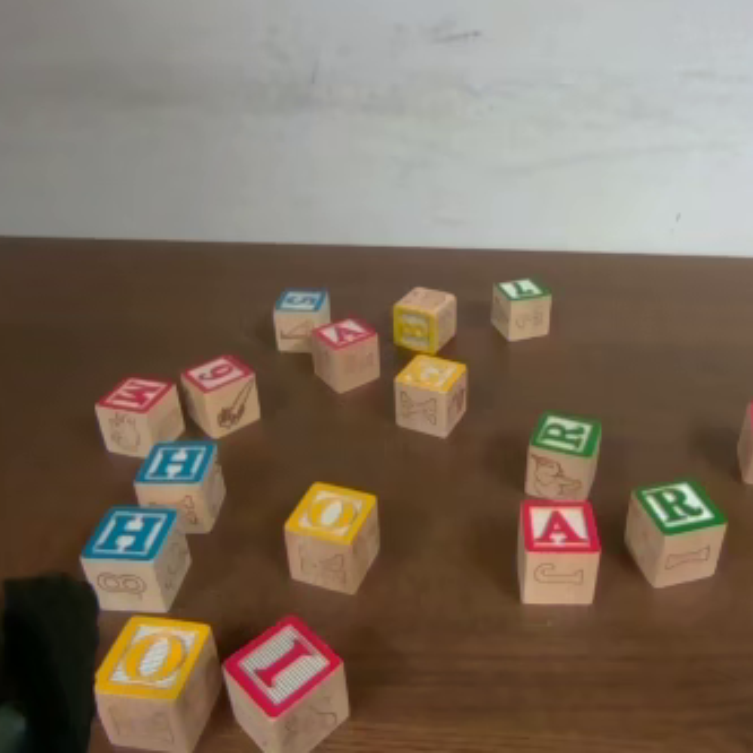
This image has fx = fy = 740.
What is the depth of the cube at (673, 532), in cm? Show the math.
Actual size ~ 4.2 cm
Opposite edges: (628, 543), (725, 521)
Size in the image = sqrt((725 - 628)**2 + (543 - 521)**2) = 99 px
Depth = focal length * actual size / size in the image = 740 * 4.2 / 99 = 31.4 cm
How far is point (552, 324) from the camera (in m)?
0.512
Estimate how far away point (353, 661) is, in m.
0.281
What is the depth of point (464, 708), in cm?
26.5
